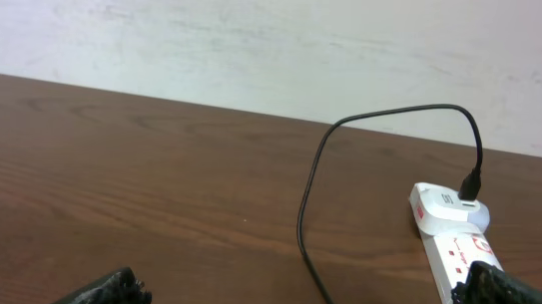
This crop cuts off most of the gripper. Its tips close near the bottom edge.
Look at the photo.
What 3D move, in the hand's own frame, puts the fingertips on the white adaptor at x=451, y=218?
0.162 metres right; 0.107 metres down; 0.217 metres forward
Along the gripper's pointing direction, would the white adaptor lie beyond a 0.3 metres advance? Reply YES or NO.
NO
